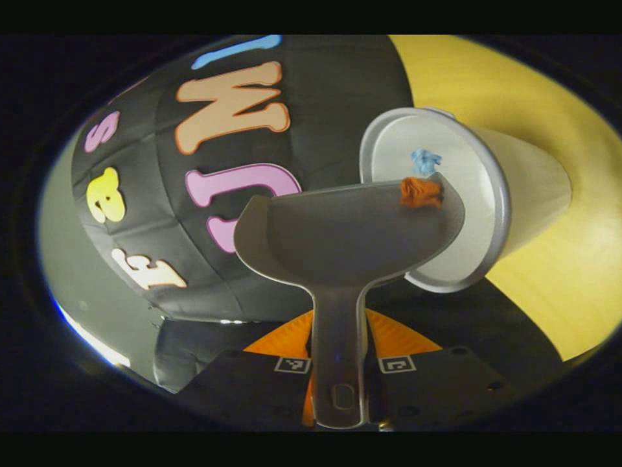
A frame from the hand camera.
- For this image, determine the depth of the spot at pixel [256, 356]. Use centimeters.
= 7.1
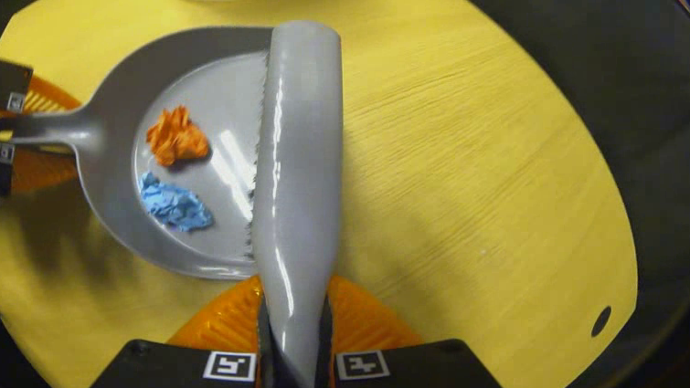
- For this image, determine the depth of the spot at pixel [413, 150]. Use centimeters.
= 23.0
